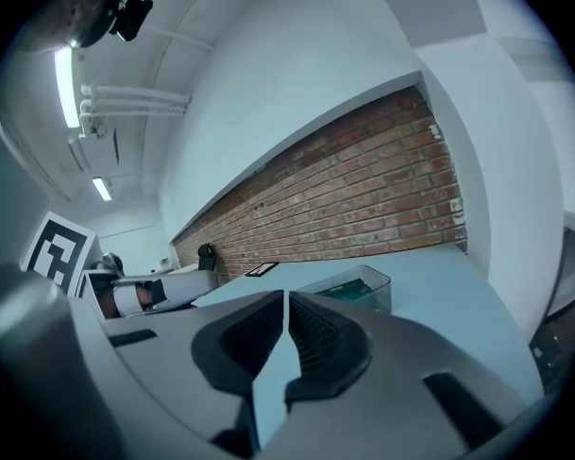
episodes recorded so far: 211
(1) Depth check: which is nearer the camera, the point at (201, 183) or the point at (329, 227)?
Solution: point at (329, 227)
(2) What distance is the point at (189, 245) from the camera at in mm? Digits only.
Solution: 2472
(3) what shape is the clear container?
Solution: rectangular, like a box
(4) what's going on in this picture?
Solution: a gripper with two dark fingers is held over a pale table with a clear container on it, in a room with white walls and exposed brick.
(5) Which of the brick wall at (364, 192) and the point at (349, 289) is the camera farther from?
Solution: brick wall
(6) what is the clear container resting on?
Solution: it's on the pale blue table top.
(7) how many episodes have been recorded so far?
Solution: 211 episodes have been recorded so far.
